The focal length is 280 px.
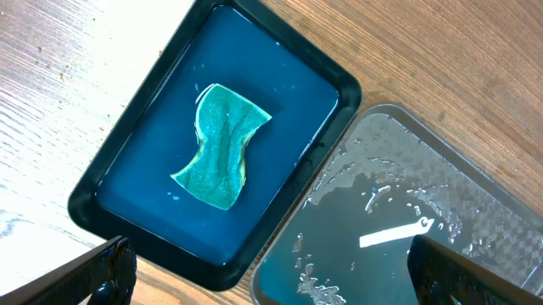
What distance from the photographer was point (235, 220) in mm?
321

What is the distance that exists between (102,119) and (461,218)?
0.463m

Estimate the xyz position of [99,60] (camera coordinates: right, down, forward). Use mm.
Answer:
(-170, -91, 268)

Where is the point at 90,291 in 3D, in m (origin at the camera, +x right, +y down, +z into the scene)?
(-0.050, 0.038, 0.074)

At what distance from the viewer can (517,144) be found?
0.377m

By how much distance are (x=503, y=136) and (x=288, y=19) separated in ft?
1.083

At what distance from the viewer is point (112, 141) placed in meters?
0.264

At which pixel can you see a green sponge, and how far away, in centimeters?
(222, 145), 27.4 centimeters

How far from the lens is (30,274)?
0.954ft

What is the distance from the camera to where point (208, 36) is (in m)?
0.283

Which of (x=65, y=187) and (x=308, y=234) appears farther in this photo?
(x=308, y=234)

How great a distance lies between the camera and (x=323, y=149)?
0.309 metres

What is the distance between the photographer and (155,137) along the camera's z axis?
0.952ft

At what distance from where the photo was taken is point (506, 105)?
1.193 feet

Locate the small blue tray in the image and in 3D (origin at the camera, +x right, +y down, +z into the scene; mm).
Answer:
(111,211), at (-172, 62, 293)

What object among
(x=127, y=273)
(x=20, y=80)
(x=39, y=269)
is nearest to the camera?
(x=127, y=273)

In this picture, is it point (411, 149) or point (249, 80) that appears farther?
point (411, 149)

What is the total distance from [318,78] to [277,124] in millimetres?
70

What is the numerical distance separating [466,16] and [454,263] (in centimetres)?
37.7
